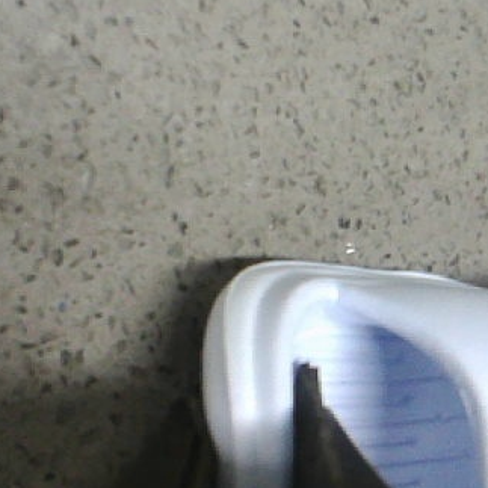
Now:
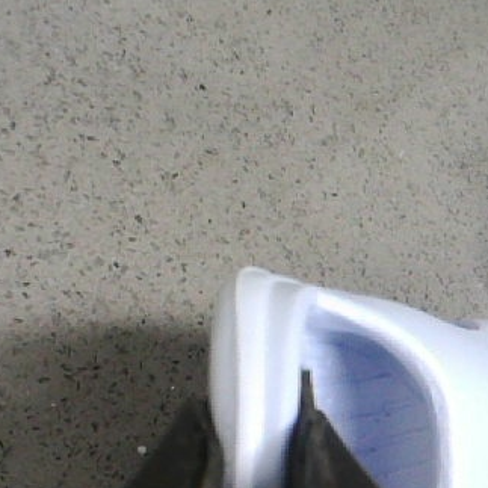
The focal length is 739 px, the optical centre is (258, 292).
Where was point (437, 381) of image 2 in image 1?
moved
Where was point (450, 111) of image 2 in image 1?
out of view
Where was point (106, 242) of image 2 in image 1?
out of view
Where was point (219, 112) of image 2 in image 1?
out of view
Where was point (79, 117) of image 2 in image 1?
out of view
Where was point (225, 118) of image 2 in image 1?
out of view
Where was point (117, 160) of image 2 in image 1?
out of view
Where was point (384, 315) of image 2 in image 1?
moved
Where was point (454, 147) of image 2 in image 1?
out of view
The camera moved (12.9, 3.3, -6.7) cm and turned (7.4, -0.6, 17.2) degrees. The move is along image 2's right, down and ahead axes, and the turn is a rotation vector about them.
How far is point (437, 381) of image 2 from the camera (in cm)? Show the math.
In image 1: it moved, so can't triangulate
Depth by eye ≈ 15.6 cm
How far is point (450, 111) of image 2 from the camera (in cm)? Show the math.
In image 1: out of view, so can't triangulate
Depth by eye ≈ 39.8 cm
